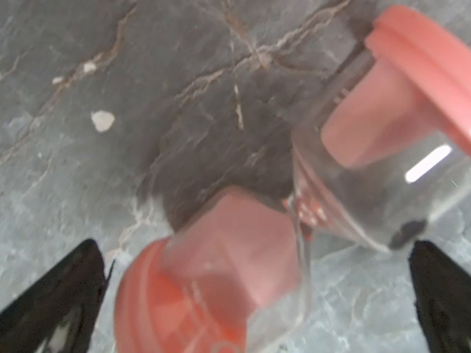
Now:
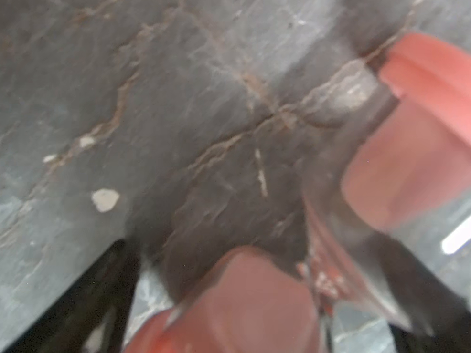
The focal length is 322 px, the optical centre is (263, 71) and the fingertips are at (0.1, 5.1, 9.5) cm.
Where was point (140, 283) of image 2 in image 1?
[129, 198]
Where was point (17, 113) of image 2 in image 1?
[32, 38]
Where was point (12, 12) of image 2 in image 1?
out of view
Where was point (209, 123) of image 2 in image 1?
[195, 58]
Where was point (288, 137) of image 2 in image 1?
[263, 75]
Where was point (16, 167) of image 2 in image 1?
[29, 86]
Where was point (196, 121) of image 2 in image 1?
[183, 55]
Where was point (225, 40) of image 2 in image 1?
out of view
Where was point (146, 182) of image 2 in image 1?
[139, 108]
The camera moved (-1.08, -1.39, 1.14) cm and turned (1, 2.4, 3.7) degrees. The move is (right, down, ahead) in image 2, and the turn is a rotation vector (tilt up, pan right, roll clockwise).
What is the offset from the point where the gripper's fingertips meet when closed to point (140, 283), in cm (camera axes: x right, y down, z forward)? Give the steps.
Match in image 1: (129, 198)
Lens distortion: small
Without the rotation = (129, 198) rotated by (-1, -2.4, -3.7) degrees = (121, 216)
Parallax in y = 216 − 283 = -67 px
Pixels from centre = 216 − 71 = 145 px
Depth = (focal length × move down − pixels from centre × move ahead) ÷ parallax = (322 × (-1.39) − 145 × 1.14) ÷ (-67) = (-447.58 − 165.3) ÷ (-67) = -612.88 ÷ (-67) = 9.1 cm
Right of the camera ≈ -3.5 cm
Down from the camera ≈ 5.6 cm
Offset = (right, down, depth) − fingertips = (-3.5, 5.6, 9.1) − (0.1, 5.1, 9.5) = (-3.6, 0.5, -0.4) cm
Would closing now pinch that exact spot? maybe
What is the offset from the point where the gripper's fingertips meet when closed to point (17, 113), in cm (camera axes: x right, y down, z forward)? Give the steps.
Match in image 1: (32, 38)
Lens distortion: small, but non-square pixels can throw off triangulation
Depth by eye ≈ 8.8 cm
Right of the camera = (x − centre x) × depth ÷ focal length = (17 − 263) × 8.8 ÷ 322 = -6.7 cm
Down from the camera = (y − centre y) × depth ÷ focal length = (113 − 71) × 8.8 ÷ 322 = 1.1 cm
Offset = (right, down, depth) − fingertips = (-6.7, 1.1, 8.8) − (0.1, 5.1, 9.5) = (-6.8, -4.0, -0.7) cm
Would closing now pinch that exact spot? no
